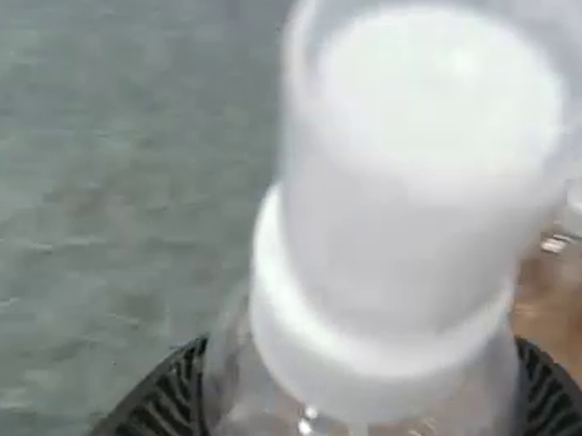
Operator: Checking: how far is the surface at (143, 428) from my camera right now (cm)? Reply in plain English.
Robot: The distance from the camera to the surface at (143, 428) is 10.3 cm.
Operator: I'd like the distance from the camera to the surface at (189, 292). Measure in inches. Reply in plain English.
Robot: The camera is separated from the surface at (189, 292) by 13.5 in.
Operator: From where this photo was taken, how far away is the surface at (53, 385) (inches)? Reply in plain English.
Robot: Seen from the camera, the surface at (53, 385) lies at a depth of 12.6 in.
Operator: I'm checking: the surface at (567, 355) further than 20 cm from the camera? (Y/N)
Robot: Y
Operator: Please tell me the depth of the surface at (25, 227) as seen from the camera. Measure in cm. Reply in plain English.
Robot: Relative to the camera, the surface at (25, 227) sits at a depth of 36.1 cm.
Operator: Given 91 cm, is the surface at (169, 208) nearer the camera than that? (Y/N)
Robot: Y
